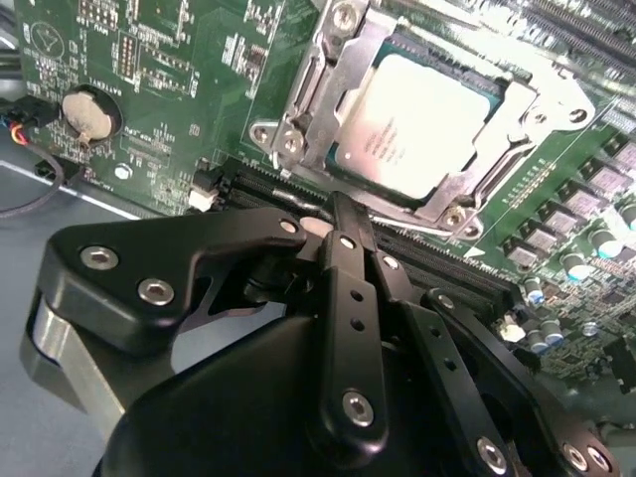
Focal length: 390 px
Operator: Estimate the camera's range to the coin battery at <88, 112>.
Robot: Approximately 0.153 meters.
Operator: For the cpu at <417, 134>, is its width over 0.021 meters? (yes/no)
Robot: yes
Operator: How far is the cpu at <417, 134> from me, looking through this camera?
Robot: I'd say 0.135 meters.
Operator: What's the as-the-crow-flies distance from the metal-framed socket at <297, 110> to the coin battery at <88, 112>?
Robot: It's about 0.084 meters.
